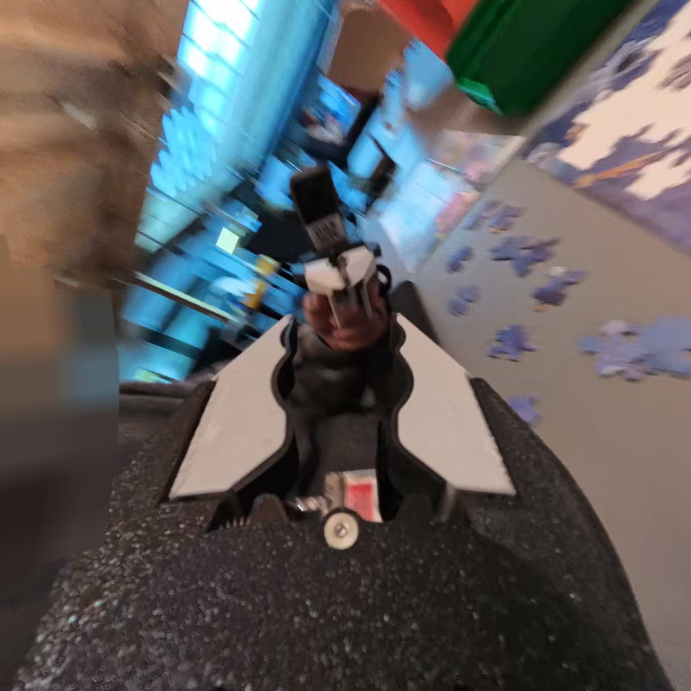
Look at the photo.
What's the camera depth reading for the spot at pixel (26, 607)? roughly 0.222m
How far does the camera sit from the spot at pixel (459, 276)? roughly 0.359m
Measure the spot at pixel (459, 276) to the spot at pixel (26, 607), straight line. roughly 0.498m
